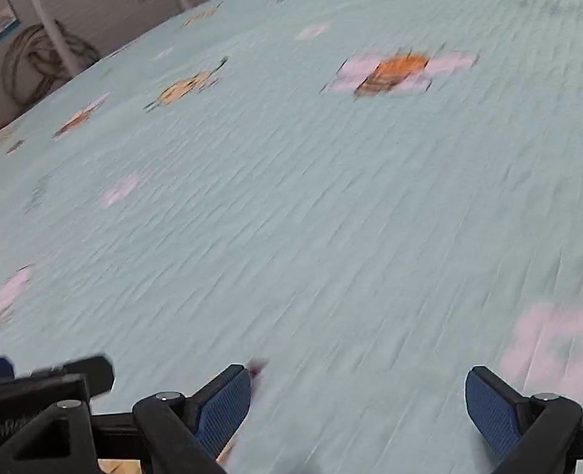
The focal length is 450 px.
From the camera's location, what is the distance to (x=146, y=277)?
1.091 feet

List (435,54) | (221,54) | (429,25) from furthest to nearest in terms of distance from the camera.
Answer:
(221,54) → (429,25) → (435,54)

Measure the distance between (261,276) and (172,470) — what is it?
0.213 metres

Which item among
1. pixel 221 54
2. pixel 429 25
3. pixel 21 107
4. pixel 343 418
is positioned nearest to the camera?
pixel 343 418

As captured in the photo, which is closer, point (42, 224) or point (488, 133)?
point (488, 133)

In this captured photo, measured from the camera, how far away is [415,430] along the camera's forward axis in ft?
0.560

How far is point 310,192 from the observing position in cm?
32.0

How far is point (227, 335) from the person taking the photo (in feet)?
0.837

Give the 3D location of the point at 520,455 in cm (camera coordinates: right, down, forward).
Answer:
(3.8, 3.7, 6.4)

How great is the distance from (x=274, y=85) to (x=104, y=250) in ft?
0.858

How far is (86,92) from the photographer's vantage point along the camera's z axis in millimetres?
1033

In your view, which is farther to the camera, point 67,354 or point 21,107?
point 21,107

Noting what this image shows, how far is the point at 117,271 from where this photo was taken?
358 mm

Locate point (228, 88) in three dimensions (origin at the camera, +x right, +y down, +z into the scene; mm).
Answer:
(-86, -192, 569)

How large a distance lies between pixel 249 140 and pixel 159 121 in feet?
0.733

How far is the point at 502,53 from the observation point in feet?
1.220

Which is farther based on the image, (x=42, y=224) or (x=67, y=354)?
(x=42, y=224)

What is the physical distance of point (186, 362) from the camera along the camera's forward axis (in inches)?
9.97

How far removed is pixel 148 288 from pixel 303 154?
160 mm

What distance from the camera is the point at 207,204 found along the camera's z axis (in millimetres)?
367

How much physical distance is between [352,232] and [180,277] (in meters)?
0.126

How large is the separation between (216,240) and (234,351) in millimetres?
104

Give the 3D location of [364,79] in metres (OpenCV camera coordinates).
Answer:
(0.068, -0.156, 0.430)
